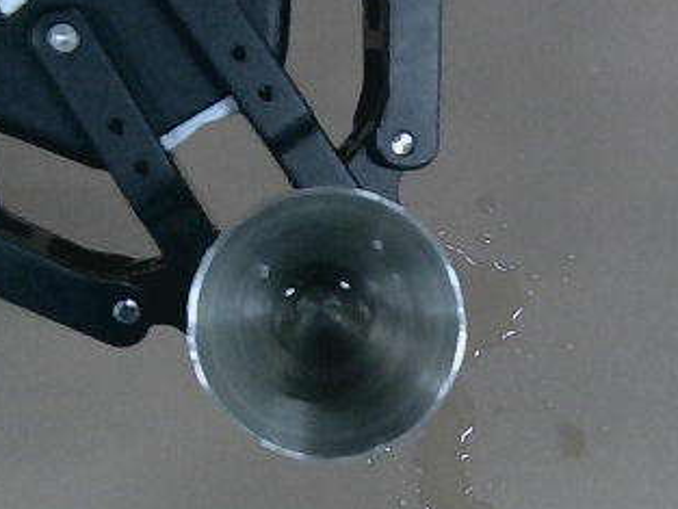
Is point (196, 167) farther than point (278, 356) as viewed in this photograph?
Yes

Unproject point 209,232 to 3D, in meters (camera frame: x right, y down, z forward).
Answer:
(-0.024, -0.004, 0.194)

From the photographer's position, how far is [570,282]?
389mm

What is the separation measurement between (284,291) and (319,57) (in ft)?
0.744

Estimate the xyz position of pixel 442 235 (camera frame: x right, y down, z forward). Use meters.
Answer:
(0.041, -0.008, 0.393)

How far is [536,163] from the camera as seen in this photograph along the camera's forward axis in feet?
1.300

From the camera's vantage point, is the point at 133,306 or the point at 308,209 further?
the point at 133,306

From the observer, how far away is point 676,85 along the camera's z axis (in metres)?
0.400

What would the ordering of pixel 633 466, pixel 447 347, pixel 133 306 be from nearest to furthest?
pixel 447 347, pixel 133 306, pixel 633 466

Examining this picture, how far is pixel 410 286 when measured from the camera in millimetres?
180

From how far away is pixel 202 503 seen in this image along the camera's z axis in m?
0.379

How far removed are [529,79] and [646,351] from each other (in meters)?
0.118

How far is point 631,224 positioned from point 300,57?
14.6cm

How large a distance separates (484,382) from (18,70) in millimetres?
239

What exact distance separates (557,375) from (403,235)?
0.747 feet

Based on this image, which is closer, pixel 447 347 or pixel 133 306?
pixel 447 347

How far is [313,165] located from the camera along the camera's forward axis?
192 millimetres

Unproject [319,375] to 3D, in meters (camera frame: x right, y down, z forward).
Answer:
(-0.004, 0.023, 0.194)

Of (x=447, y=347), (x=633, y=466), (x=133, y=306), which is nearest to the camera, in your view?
(x=447, y=347)

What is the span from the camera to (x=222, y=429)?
0.383 m

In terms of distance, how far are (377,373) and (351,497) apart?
7.99 inches

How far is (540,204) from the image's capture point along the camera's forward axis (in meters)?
0.394

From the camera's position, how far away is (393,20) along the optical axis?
0.194m
